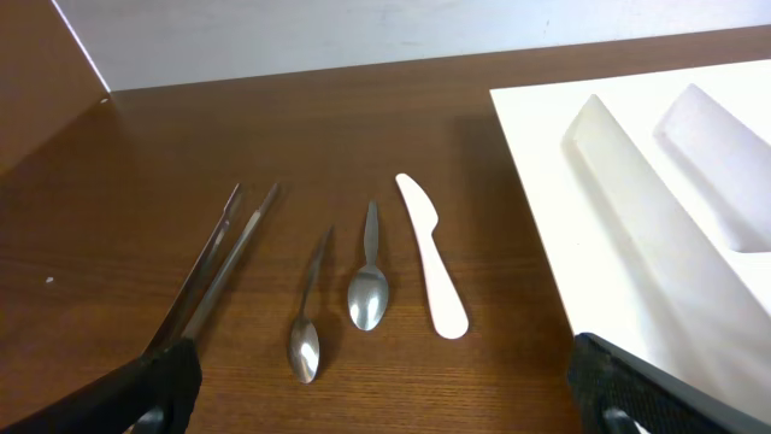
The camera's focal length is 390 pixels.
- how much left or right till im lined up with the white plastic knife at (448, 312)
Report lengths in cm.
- Right 4.2 cm.
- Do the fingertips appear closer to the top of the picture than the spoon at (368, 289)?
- No.
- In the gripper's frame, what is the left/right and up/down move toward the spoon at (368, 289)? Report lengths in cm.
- Left 1.3 cm / down 9.1 cm.
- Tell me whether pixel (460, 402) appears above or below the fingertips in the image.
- Below.
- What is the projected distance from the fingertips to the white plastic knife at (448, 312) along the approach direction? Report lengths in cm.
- ~13.7 cm.
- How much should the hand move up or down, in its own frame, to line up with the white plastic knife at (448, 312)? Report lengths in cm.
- Down 10.1 cm.
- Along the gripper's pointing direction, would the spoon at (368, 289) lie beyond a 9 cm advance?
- Yes.
